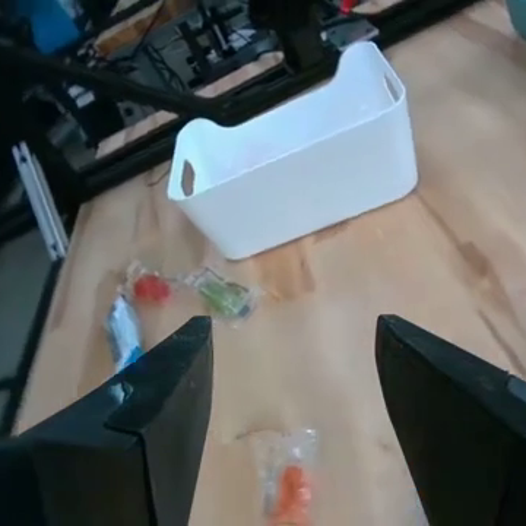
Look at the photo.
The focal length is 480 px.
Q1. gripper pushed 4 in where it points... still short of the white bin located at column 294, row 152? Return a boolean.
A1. True

